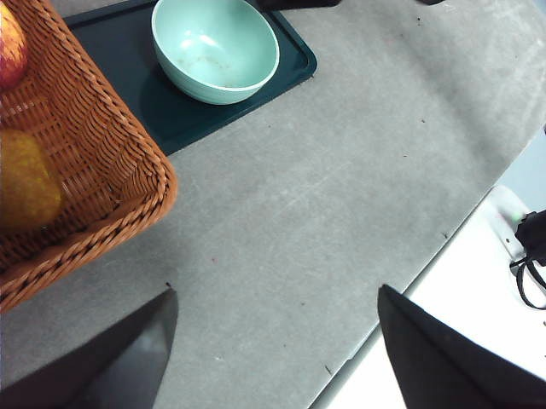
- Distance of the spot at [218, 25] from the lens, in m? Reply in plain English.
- The spot at [218, 25] appears at a camera distance of 0.420 meters.
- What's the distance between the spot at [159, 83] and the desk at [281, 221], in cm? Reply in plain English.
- The segment joining the spot at [159, 83] and the desk at [281, 221] has a length of 18.5 centimeters.
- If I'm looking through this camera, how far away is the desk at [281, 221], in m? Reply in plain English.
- Looking through the camera, the desk at [281, 221] is about 0.386 meters away.
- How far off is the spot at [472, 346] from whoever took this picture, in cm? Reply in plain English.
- The depth of the spot at [472, 346] is 8.4 centimeters.
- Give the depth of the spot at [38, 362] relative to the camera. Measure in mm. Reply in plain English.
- The spot at [38, 362] sits 271 millimeters from the camera.
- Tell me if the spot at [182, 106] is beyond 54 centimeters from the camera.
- No
